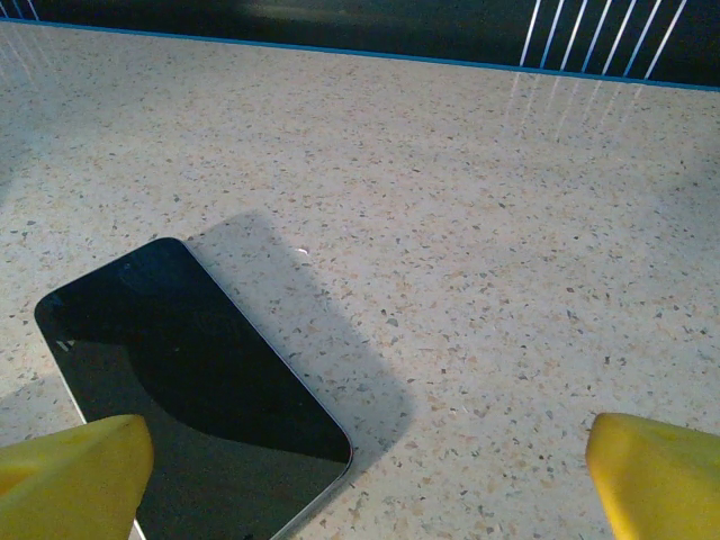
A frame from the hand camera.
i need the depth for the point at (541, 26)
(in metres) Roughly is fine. About 0.38 m.
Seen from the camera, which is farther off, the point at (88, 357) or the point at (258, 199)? The point at (258, 199).
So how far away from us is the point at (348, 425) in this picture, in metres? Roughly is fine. About 0.17 m.
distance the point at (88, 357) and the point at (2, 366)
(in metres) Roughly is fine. About 0.04 m.
